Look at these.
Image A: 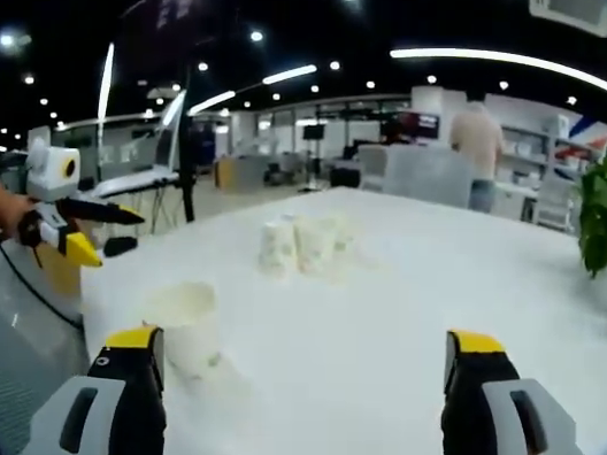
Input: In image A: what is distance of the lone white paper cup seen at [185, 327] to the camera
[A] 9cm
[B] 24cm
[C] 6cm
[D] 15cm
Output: [D]
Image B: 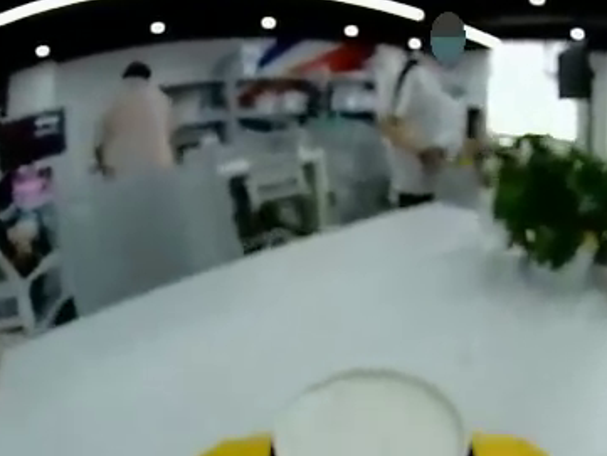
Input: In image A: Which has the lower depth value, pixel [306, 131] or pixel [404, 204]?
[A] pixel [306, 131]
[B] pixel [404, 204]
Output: [B]
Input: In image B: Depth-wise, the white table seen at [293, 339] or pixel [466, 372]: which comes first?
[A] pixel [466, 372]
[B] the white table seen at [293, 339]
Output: [A]
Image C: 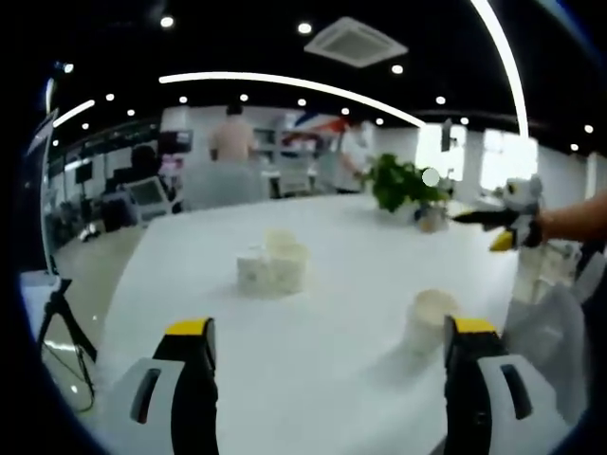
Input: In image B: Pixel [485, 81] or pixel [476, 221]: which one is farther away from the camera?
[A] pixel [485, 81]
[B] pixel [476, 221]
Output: [A]
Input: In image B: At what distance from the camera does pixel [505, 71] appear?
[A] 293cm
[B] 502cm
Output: [B]
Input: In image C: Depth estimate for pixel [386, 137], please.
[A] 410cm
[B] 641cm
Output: [B]
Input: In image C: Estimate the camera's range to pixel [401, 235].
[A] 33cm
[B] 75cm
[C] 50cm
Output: [B]
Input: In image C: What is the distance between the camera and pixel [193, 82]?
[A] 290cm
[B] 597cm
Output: [A]
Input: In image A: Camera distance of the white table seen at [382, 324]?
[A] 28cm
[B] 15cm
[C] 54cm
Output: [A]
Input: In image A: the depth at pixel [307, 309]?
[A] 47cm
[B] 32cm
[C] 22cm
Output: [B]
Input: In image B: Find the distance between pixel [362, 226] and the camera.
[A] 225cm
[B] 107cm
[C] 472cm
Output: [B]
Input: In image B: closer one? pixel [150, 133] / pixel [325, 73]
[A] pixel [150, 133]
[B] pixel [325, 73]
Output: [A]
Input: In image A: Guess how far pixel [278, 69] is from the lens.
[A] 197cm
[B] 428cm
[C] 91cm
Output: [B]
